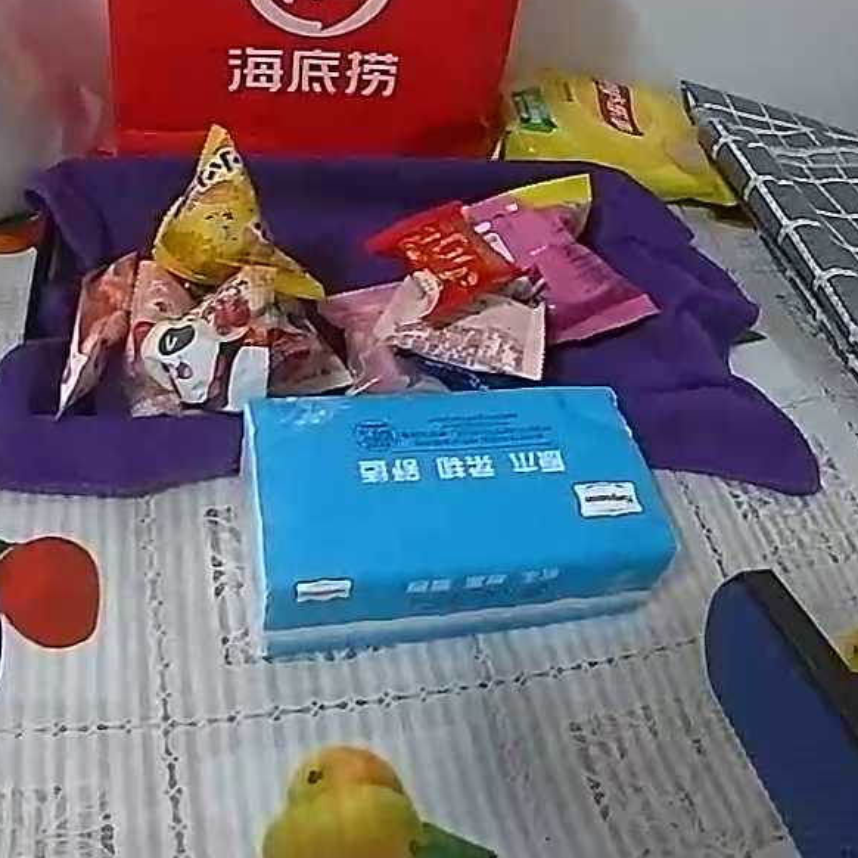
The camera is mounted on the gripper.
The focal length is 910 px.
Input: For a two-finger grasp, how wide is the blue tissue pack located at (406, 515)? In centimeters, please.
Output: 9.2
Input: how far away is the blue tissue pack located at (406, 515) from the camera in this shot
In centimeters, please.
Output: 31.1
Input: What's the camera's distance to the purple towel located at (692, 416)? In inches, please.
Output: 15.8
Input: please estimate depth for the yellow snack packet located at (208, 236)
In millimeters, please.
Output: 362
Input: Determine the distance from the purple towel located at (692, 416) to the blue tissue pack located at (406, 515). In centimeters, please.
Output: 16.9
